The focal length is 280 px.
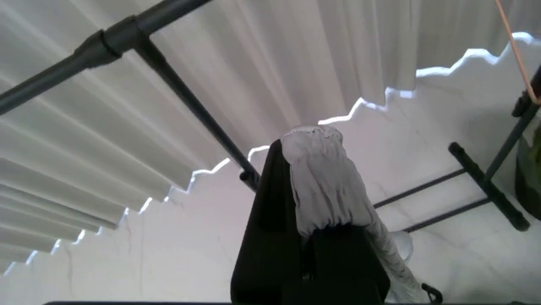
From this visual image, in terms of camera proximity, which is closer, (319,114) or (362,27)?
(362,27)

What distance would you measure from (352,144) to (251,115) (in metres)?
0.54

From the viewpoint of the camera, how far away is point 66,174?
1335 mm

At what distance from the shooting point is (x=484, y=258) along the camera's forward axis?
0.99m

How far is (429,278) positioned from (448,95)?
0.88 metres

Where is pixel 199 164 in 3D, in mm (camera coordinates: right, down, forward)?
(-397, 66, 1578)

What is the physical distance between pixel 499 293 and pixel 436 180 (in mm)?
439

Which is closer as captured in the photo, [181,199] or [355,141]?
[355,141]

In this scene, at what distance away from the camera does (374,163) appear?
51.96 inches

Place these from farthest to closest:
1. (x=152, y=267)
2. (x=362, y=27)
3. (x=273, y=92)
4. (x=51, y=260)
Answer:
1. (x=51, y=260)
2. (x=152, y=267)
3. (x=273, y=92)
4. (x=362, y=27)

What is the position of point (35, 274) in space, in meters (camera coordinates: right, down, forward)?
(-1.501, 0.777, 1.754)

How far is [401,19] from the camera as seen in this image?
1.11 m

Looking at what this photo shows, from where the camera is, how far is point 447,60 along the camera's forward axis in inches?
54.06

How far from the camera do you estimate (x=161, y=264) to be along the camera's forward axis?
57.75 inches

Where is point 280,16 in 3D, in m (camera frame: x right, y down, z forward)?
(0.044, -0.506, 1.012)

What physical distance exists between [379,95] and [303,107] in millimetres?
393

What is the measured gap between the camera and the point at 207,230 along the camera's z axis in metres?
1.47

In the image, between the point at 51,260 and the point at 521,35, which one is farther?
the point at 51,260

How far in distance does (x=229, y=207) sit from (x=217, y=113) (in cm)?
52.1

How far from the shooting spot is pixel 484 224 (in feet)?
3.41

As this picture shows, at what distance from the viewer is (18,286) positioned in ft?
5.76

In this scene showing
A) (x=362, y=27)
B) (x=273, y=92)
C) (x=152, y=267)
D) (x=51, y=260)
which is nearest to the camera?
(x=362, y=27)

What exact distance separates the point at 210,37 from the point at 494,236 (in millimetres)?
1282
